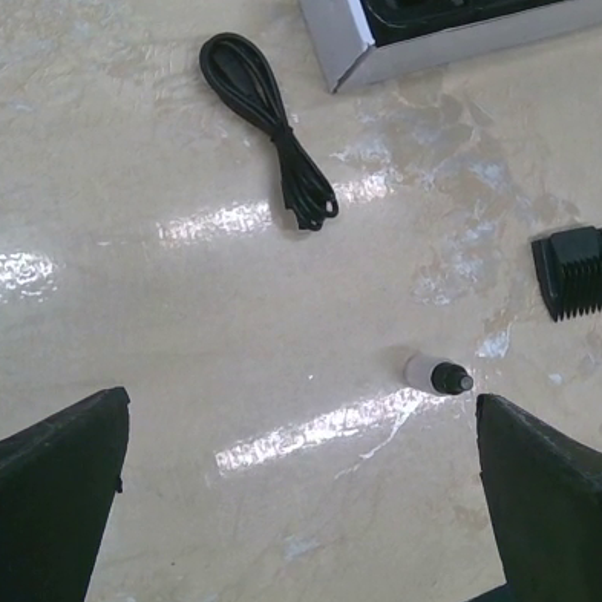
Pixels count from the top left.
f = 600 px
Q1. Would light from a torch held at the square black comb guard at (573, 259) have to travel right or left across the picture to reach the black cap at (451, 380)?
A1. Left.

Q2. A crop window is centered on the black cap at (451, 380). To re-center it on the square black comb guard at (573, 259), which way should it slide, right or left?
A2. Right.

